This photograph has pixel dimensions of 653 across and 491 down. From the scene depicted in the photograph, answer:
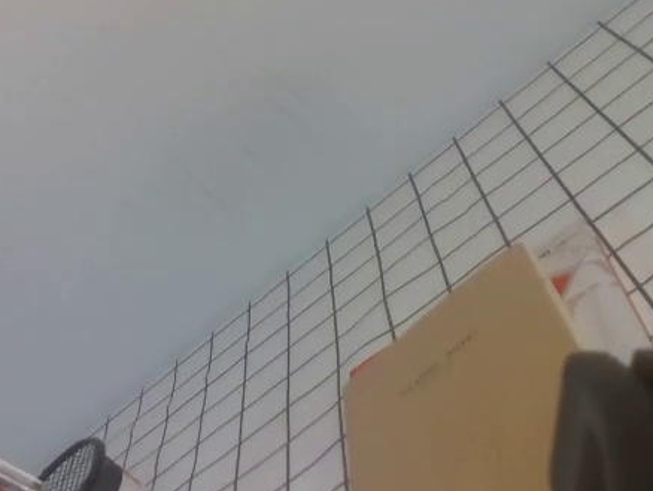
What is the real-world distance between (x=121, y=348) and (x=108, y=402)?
6.5 cm

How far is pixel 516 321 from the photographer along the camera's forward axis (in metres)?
0.468

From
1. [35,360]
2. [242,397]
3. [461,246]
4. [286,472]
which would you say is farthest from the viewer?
[35,360]

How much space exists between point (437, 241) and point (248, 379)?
0.629 ft

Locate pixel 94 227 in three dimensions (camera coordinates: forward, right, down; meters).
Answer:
(0.790, -0.206, -0.016)

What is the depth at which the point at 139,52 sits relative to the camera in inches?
28.25

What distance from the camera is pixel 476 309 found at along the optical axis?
503 mm

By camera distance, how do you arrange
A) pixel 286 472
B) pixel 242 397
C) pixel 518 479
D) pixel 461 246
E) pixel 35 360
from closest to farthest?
1. pixel 518 479
2. pixel 286 472
3. pixel 461 246
4. pixel 242 397
5. pixel 35 360

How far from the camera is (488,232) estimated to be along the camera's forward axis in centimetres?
62.3

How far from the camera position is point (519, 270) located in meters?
0.498

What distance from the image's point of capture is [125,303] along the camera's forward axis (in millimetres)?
830

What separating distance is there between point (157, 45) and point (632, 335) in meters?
0.449

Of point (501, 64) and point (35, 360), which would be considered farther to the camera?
point (35, 360)

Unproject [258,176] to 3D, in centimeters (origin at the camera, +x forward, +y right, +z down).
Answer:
(78.1, -5.9, -6.0)

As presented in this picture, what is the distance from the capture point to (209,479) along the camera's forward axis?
650 millimetres

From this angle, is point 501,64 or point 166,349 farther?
point 166,349

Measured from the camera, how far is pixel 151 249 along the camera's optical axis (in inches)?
31.73

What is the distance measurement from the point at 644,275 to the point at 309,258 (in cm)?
38.8

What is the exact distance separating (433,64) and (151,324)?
1.151ft

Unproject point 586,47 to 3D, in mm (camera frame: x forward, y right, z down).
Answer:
(728, 204, -157)

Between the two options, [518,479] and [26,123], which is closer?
[518,479]

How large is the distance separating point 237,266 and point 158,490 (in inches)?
8.57

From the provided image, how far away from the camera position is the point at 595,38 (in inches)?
28.69
